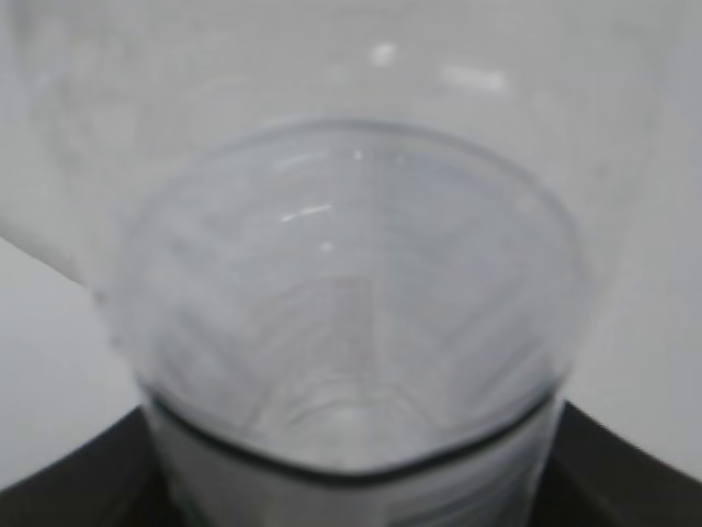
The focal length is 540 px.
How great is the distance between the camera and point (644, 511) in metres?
0.060

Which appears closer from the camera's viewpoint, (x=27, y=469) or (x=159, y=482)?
(x=159, y=482)

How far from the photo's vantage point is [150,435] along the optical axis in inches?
3.12

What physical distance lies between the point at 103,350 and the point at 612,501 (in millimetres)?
442

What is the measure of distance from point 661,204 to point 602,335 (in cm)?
8.9

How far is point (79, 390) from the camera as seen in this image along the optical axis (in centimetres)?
39.2

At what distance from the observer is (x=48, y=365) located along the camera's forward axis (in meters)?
0.404

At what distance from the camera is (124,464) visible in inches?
2.81

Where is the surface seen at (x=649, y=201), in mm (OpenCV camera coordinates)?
(171, -24, 313)

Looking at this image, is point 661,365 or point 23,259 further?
point 23,259

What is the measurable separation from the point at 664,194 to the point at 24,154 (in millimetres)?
529

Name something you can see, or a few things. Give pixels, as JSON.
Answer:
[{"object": "clear bottle", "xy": [351, 309]}]

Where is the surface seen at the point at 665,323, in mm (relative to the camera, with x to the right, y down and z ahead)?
(188, 48, 327)

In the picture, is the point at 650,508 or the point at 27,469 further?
the point at 27,469

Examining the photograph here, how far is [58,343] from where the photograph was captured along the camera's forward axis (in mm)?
427

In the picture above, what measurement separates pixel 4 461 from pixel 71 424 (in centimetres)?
4.5

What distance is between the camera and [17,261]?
0.500 meters

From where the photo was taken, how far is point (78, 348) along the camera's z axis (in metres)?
0.428
